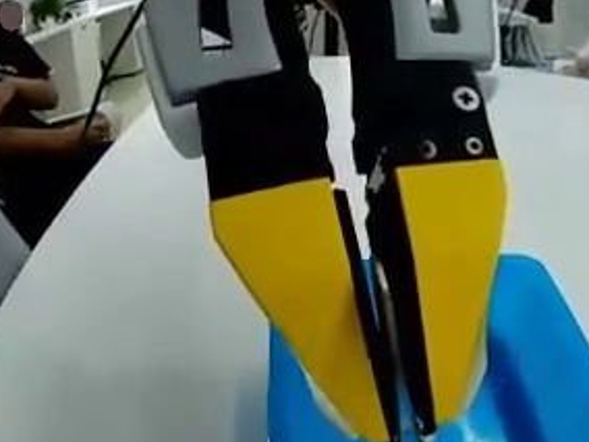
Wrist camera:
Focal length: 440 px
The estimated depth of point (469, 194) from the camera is 0.073 meters.
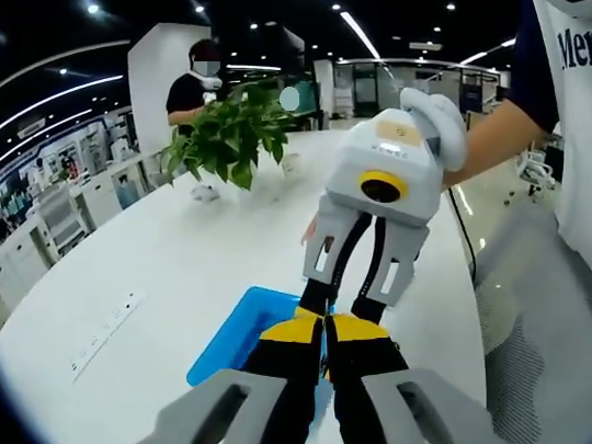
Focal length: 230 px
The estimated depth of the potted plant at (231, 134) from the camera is 0.515 meters.
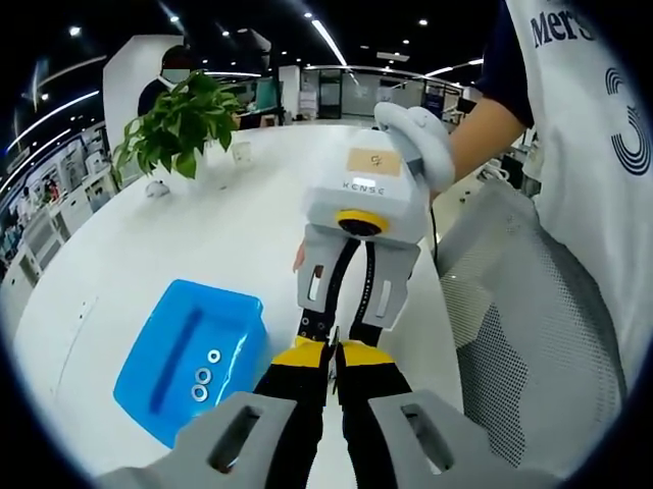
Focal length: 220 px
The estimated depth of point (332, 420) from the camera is 0.148 meters.
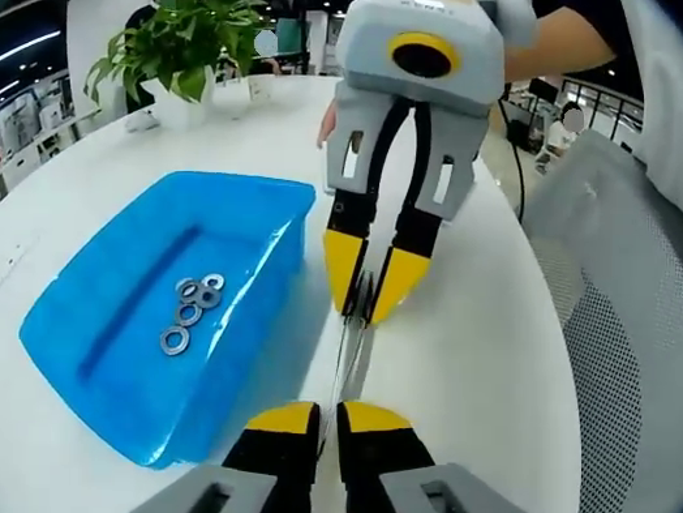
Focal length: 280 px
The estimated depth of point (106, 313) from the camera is 0.128 meters.
